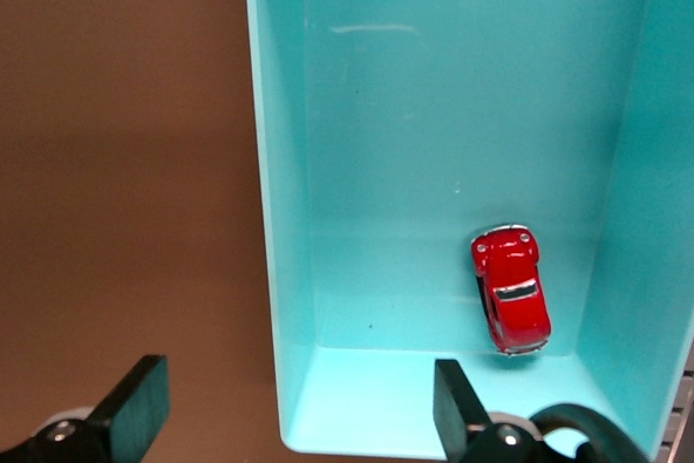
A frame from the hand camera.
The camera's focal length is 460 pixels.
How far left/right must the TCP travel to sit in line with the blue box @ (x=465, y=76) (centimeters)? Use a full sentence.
The sideways correction needed to align the end effector with the blue box @ (x=465, y=76) is 10.2 cm right.

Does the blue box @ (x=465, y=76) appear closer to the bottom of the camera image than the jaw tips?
No.

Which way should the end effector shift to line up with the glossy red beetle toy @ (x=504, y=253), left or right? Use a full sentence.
To reach the glossy red beetle toy @ (x=504, y=253), the hand has to go right.

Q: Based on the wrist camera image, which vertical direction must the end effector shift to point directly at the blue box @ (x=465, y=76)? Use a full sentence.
Pointing the TCP at the blue box @ (x=465, y=76) means moving it in the image up.

